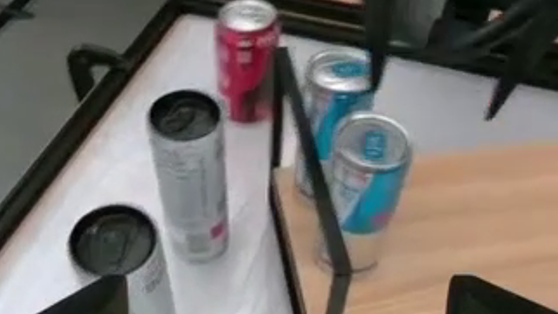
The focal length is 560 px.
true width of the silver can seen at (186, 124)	5 centimeters
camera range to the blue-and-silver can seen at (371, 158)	36 centimeters
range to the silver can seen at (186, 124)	41 centimeters
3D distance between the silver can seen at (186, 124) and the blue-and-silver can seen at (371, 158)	14 centimeters
